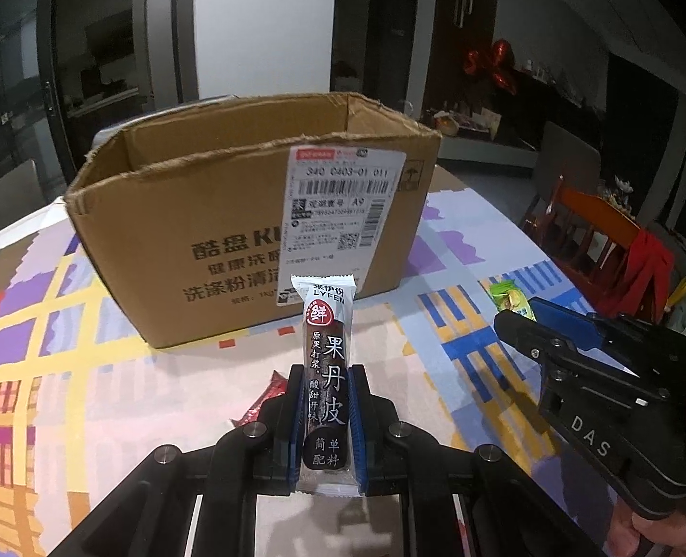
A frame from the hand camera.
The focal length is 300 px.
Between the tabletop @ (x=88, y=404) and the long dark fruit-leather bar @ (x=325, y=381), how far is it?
219 mm

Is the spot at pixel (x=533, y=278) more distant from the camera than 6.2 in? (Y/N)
Y

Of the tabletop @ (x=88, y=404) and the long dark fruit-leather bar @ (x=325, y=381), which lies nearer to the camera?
the long dark fruit-leather bar

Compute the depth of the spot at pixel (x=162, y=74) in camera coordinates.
943 mm

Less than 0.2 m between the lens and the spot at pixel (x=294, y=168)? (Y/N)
Y

